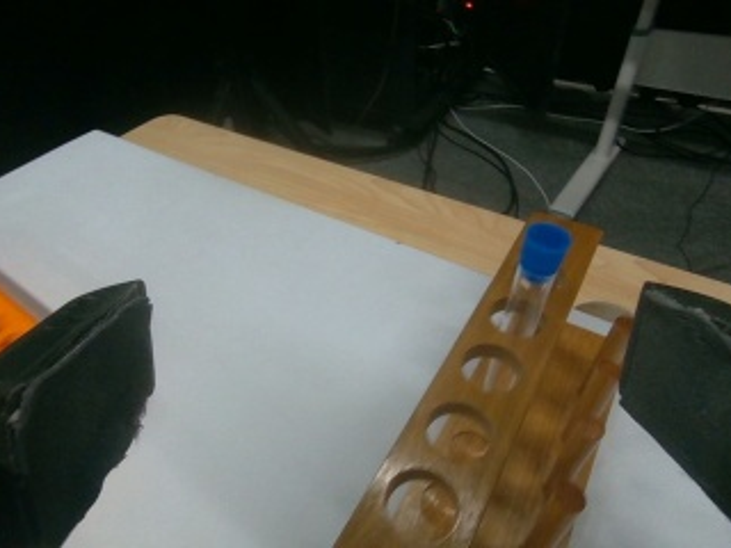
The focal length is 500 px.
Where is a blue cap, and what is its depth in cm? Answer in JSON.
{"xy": [547, 236], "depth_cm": 18.2}
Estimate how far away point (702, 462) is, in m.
0.072
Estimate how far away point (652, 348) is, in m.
0.079
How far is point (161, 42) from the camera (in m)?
1.344
